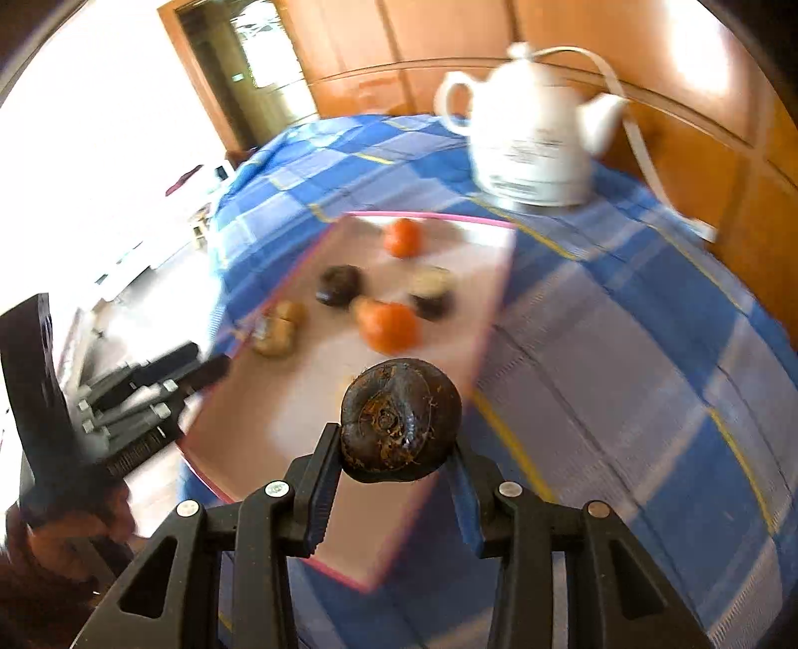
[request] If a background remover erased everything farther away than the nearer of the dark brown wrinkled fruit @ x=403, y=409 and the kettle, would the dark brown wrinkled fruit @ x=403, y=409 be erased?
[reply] no
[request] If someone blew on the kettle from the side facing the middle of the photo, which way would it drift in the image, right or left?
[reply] right
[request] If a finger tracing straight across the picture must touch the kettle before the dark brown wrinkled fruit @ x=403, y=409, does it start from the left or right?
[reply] right
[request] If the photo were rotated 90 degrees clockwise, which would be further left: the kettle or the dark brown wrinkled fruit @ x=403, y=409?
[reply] the dark brown wrinkled fruit
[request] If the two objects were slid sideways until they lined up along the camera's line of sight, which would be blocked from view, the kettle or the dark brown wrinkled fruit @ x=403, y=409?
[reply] the kettle
